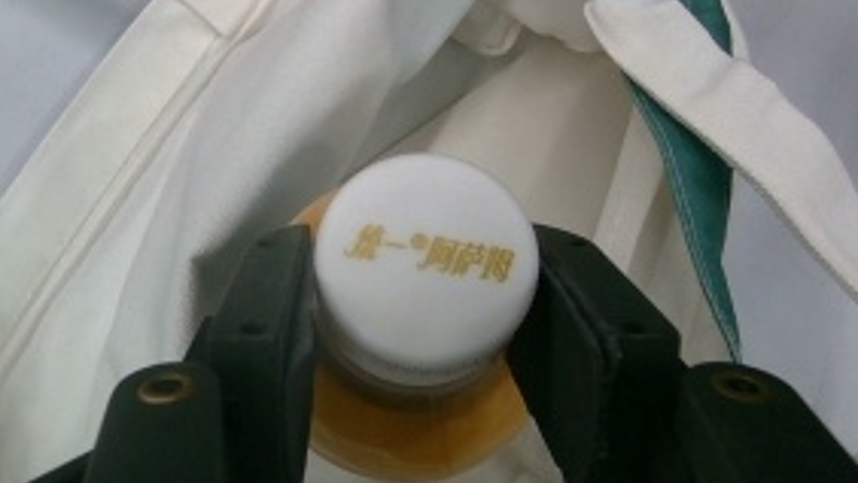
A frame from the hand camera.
1. how wide the white cap is? Give it in centimetres. Roughly is fine. Don't use digits.
three centimetres
2. Say the depth of the tote bag. Give it in centimetres. Roughly is fine. Don't use digits.
twenty centimetres
3. Distance, the tote bag seen at 394,13 to the strap seen at 722,98? Give it in centimetres. Roughly is fine. Don't use digits.
nine centimetres
4. Can you tell me which is farther away, the strap seen at 722,98 or the white cap?
the strap
